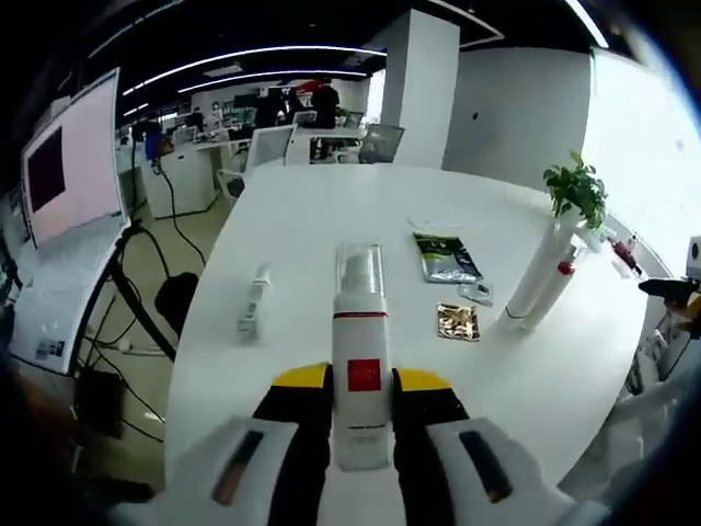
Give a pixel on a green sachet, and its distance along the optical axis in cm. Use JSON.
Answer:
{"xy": [446, 258], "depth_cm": 42.5}

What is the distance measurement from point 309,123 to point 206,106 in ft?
8.158

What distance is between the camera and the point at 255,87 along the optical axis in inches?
127.17

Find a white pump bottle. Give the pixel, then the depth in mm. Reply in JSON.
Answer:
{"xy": [362, 351], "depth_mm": 103}

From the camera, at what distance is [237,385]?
8.23 inches

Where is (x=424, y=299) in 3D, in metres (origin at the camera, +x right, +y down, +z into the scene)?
(0.107, 0.056, 0.341)

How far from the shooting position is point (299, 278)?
36.0cm

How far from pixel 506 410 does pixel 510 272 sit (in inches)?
12.12

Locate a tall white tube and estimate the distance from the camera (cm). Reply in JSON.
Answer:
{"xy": [533, 279], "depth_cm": 23.3}

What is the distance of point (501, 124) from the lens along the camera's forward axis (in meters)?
2.174

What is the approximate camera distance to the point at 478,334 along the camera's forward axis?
285mm

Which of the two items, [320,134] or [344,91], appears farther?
[344,91]

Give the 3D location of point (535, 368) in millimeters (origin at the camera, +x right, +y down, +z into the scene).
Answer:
(261, 153, 231)

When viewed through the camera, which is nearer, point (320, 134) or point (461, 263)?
point (461, 263)

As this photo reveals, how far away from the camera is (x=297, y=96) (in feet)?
10.902

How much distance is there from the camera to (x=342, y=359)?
103mm

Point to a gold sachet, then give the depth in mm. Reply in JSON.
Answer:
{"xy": [458, 321], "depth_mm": 305}

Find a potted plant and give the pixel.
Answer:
(577, 189)

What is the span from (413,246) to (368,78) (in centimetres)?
585.3

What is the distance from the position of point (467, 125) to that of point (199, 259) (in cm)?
377.9

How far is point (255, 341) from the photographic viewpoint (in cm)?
26.0

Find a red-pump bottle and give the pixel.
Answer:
[559, 287]

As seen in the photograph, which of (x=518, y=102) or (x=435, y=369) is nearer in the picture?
(x=435, y=369)
